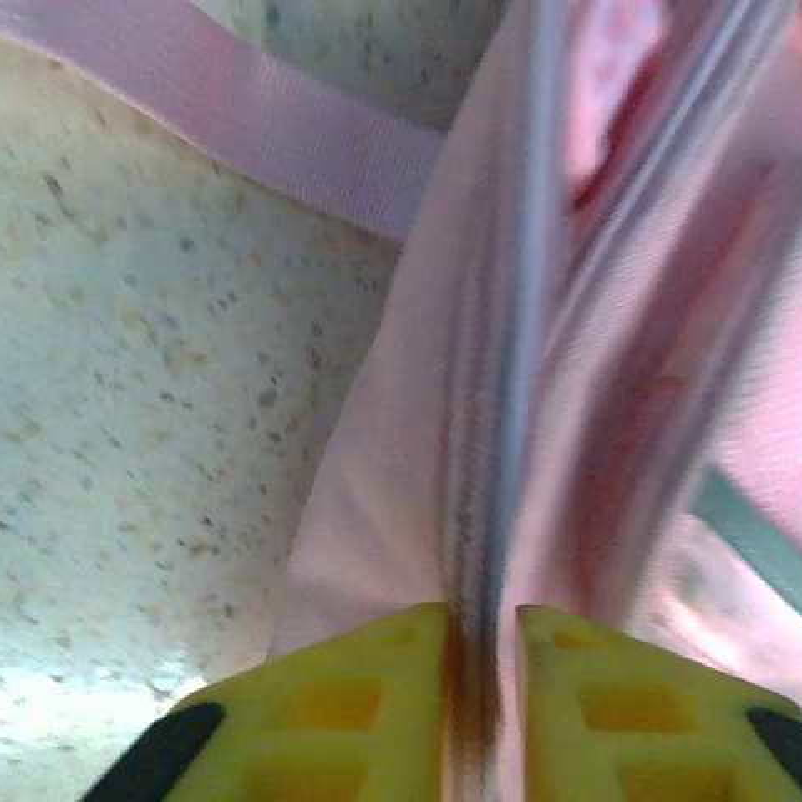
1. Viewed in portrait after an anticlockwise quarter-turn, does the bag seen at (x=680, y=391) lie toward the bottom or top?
top
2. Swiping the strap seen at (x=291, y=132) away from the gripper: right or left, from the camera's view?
left
